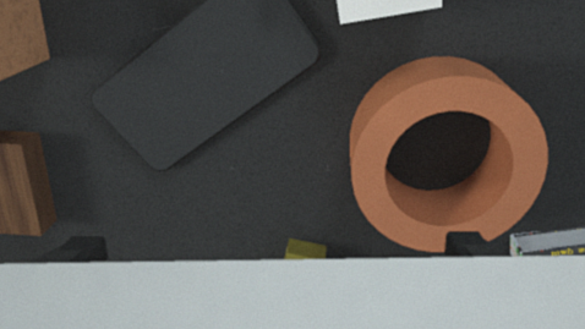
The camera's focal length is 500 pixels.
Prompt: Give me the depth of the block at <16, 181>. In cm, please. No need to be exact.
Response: It's 35 cm away.

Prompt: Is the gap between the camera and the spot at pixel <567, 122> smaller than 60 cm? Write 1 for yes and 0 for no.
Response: 1

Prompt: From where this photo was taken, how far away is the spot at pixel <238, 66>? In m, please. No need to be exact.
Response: Looks like 0.32 m.

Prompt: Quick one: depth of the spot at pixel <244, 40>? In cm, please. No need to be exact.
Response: The camera is 31 cm from the spot at pixel <244, 40>.

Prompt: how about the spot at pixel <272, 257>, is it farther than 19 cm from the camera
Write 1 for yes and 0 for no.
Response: 1

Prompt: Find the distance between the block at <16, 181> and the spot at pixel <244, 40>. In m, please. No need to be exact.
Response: Estimated: 0.18 m.

